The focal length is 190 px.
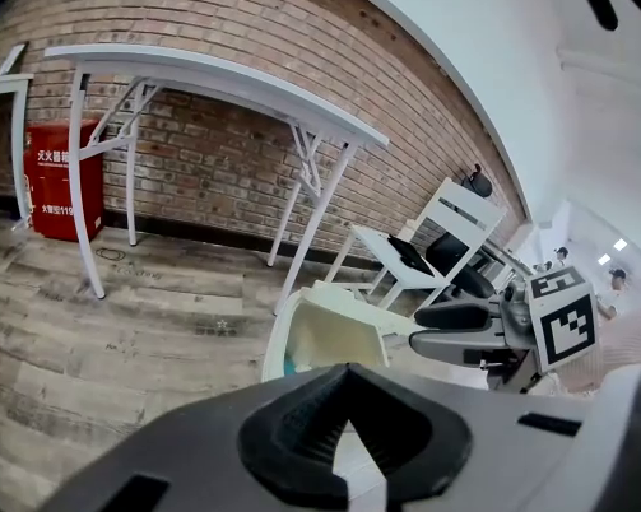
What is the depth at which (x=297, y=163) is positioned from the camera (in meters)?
0.91

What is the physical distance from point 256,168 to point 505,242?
124.13 inches

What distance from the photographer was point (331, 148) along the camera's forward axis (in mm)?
904

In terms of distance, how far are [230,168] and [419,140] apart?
106.1 cm

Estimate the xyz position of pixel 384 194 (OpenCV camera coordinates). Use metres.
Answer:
(0.395, -0.395, 1.141)

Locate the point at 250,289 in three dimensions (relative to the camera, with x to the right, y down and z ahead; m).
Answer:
(-0.323, 0.153, 0.858)

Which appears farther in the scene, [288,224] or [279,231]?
[288,224]

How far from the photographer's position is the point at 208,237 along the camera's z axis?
984 mm

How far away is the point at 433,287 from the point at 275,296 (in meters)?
0.71

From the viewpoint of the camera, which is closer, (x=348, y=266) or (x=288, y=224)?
(x=288, y=224)

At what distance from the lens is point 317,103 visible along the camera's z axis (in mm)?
309

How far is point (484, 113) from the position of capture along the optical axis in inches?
31.63

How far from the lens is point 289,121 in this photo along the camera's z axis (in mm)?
632

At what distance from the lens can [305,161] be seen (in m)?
0.67

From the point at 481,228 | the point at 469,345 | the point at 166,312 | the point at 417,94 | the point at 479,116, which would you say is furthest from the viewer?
the point at 479,116

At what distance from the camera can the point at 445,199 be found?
0.84 meters

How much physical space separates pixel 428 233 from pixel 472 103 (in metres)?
1.03

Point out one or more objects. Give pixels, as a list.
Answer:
- bin [314, 336]
